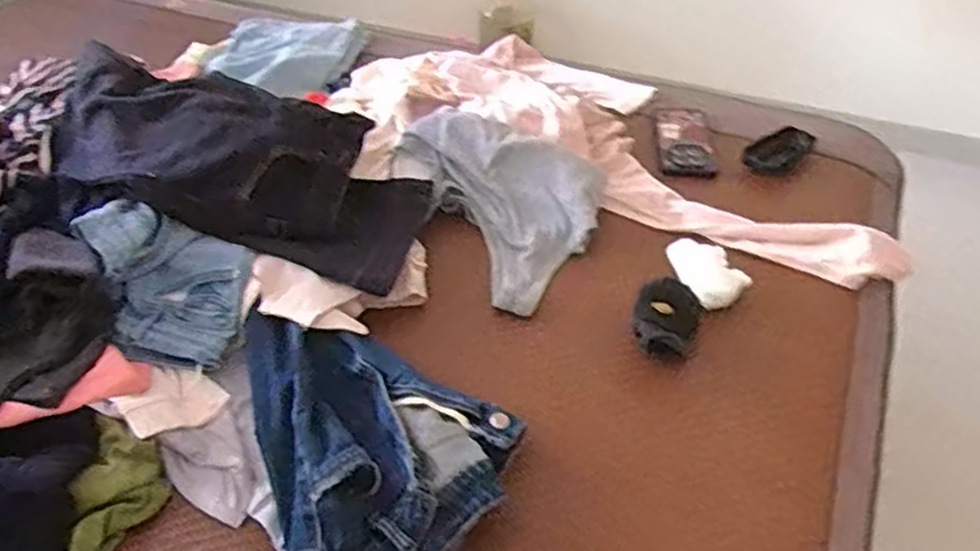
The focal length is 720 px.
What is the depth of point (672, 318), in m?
0.73
